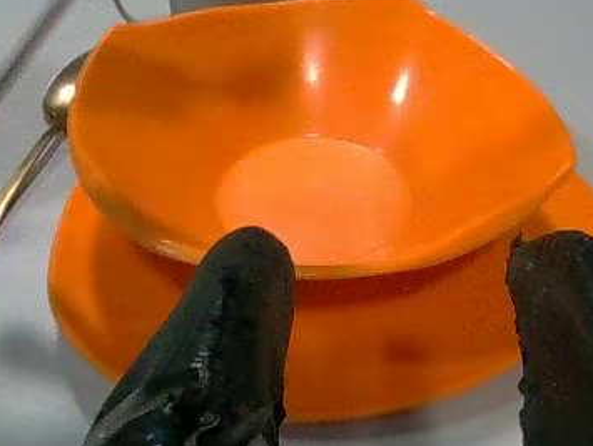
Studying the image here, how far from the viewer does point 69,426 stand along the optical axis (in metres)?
0.239

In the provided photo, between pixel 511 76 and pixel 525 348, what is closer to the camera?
pixel 525 348

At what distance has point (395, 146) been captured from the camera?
324 millimetres

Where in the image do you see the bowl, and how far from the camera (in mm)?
(321, 147), 332 mm

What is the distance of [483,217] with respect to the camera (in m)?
0.222

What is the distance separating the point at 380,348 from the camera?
0.819 feet

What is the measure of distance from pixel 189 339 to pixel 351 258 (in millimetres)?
211

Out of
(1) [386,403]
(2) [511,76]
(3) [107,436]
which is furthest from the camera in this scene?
(2) [511,76]

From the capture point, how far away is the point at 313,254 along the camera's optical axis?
0.281 meters

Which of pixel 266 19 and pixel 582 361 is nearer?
pixel 582 361

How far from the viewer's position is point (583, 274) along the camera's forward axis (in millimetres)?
78

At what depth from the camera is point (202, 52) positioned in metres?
0.324

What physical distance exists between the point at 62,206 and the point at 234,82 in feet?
0.318

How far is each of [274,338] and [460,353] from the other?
0.178 metres

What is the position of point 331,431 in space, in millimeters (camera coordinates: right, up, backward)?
(12, -71, -234)

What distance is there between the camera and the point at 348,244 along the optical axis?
0.933ft

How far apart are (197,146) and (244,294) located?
242mm

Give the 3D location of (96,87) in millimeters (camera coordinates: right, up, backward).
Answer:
(-81, 55, -286)
